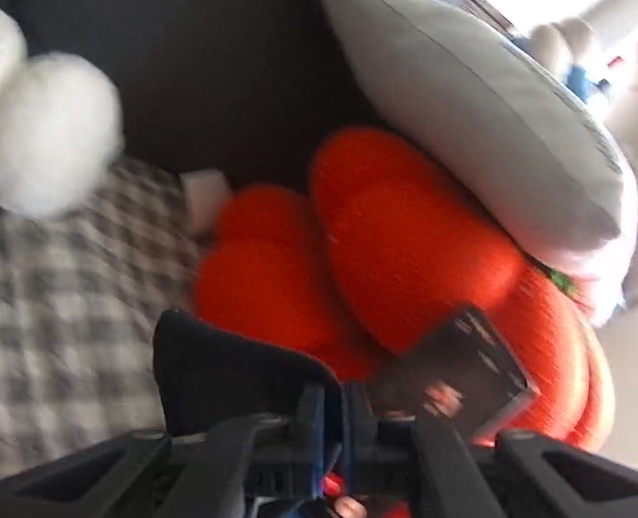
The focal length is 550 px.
Prompt: does the camera sit more than 70 centimeters from the surface at (x=3, y=105)
True or false?
Response: False.

Prompt: At what distance from the camera does the surface at (x=469, y=82) appear? Answer in centimetres.
Response: The surface at (x=469, y=82) sits about 36.1 centimeters away.

Prompt: Does the camera see the surface at (x=241, y=330) from a shorter distance than the surface at (x=371, y=453)? True or false?
Response: False.

Prompt: What is the depth value of the surface at (x=438, y=73)? Answer in centimetres.
Response: It's about 37.8 centimeters away.

Prompt: Which is the far one, the surface at (x=603, y=182) or the surface at (x=114, y=30)?
Response: The surface at (x=114, y=30) is the farther one.

